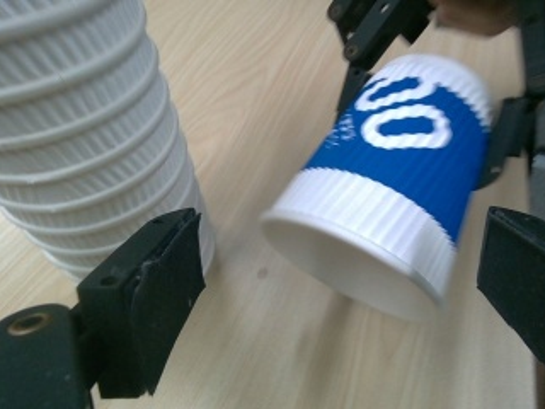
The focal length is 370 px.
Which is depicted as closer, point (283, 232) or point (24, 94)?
point (24, 94)

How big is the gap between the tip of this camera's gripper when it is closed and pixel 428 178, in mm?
35

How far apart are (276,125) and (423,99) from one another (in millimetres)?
184

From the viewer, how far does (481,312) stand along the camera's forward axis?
0.636 ft

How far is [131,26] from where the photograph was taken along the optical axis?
0.118 metres

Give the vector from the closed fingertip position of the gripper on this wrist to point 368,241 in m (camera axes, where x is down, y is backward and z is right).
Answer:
(0.004, 0.005, 0.008)

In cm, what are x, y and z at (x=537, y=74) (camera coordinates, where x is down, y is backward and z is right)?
(-4.9, -12.8, 9.8)

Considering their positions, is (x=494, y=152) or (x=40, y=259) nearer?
(x=494, y=152)

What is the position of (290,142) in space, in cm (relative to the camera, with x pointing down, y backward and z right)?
(-4.9, -29.1, 1.5)

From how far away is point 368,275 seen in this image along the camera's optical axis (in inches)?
4.77

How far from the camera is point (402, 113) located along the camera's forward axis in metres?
0.128

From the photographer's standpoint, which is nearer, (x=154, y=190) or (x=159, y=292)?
(x=159, y=292)

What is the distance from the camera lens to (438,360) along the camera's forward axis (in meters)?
0.179

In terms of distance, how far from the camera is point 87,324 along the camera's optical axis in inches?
2.60

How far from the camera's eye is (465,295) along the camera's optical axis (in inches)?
7.92

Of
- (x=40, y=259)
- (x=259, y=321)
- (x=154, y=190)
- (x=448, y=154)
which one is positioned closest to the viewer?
(x=448, y=154)

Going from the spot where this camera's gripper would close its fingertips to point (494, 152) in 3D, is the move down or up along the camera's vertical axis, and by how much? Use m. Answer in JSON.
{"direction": "up", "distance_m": 0.027}

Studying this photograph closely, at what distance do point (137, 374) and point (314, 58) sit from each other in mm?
361

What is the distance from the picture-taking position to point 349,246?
4.32 inches

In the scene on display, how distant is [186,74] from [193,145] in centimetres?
10.6

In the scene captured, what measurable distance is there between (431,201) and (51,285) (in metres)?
0.210

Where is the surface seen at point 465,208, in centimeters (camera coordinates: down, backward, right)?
(0.2, -12.7, 7.0)

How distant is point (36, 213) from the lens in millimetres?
138

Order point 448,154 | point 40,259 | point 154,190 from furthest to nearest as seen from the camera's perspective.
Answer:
point 40,259 → point 154,190 → point 448,154

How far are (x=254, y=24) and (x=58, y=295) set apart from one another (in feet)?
1.138

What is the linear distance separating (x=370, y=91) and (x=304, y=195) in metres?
0.055

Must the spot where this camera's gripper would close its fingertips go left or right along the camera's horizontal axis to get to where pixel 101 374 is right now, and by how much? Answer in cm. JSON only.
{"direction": "left", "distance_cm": 5.0}
